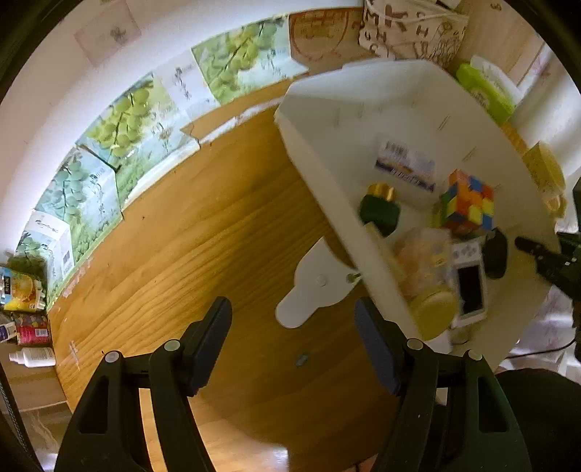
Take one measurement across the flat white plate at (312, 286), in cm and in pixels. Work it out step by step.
True size ≈ 8.4 cm
Edges: (278, 322), (340, 260)
Size in pixels = √((340 − 278)² + (322 − 260)²) = 88 px
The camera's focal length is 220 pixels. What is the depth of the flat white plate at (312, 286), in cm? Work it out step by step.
Depth = focal length × true size ÷ size in pixels = 220 × 8.4 ÷ 88 = 21.0 cm
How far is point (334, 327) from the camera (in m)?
0.20
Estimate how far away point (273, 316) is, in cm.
21.3
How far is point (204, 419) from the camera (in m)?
0.19
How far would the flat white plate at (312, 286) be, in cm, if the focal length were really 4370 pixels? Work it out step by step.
Depth = focal length × true size ÷ size in pixels = 4370 × 8.4 ÷ 88 = 417.1 cm
